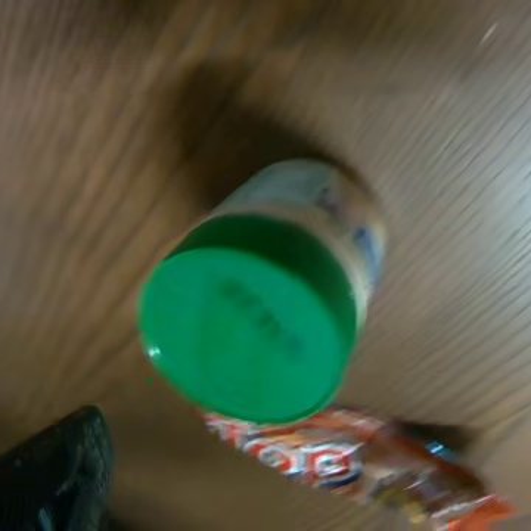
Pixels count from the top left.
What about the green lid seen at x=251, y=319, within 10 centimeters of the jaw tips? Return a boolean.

true

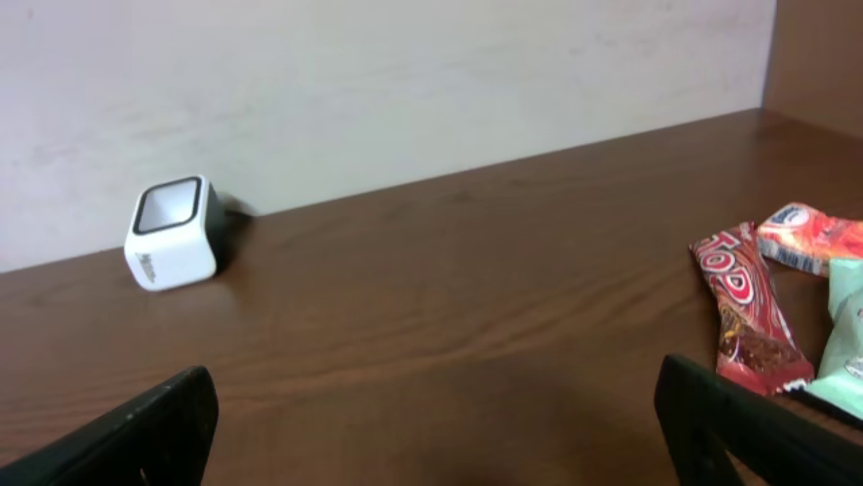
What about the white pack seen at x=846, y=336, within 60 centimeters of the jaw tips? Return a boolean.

true

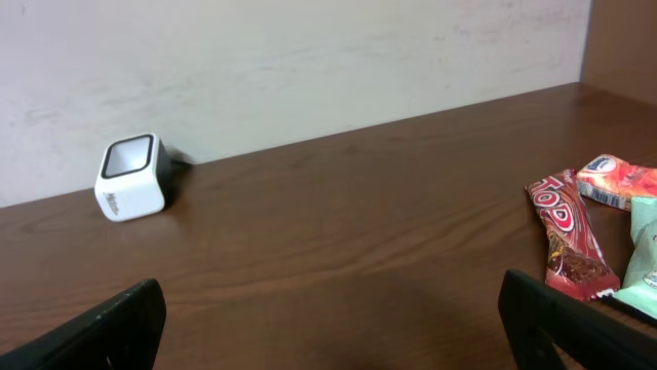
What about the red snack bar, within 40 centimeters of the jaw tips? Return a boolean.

true

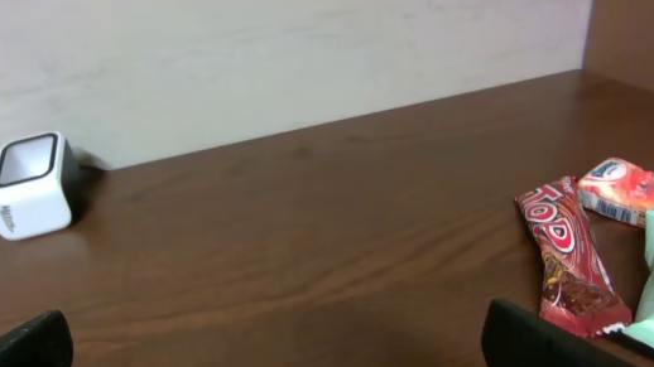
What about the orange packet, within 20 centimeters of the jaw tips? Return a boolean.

false

